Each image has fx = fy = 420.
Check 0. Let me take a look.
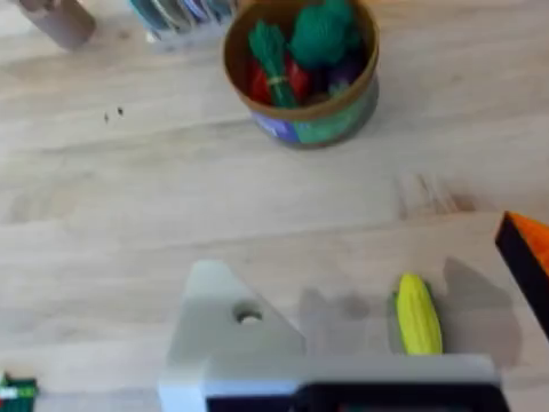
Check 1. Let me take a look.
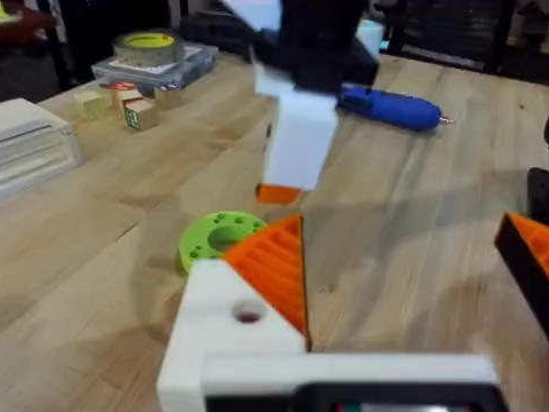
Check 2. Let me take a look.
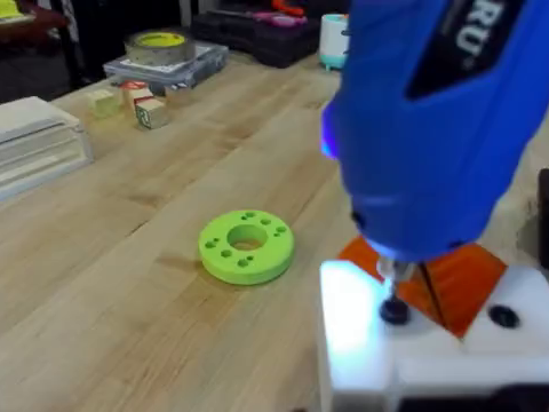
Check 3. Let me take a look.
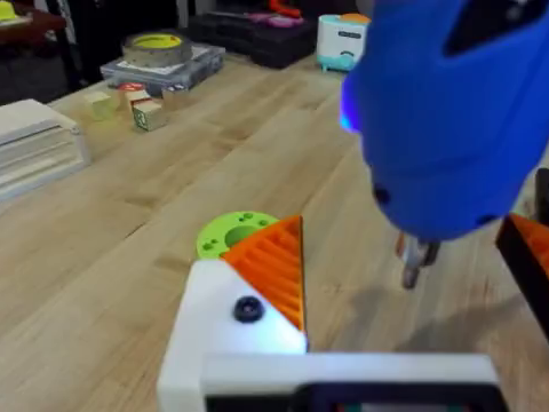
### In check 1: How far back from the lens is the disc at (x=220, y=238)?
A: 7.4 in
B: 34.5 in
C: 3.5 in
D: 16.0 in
D

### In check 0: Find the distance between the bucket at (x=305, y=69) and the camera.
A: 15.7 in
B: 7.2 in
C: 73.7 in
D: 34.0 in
A

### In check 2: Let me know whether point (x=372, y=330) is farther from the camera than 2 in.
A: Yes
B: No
A

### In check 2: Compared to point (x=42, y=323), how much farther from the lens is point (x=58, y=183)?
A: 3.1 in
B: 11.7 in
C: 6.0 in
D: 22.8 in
C

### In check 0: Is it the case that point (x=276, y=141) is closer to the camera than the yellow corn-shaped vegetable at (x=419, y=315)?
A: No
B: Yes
A

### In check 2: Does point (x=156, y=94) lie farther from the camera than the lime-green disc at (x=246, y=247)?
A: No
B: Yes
B

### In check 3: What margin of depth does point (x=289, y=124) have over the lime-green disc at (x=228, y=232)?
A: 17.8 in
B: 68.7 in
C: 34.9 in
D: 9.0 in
D

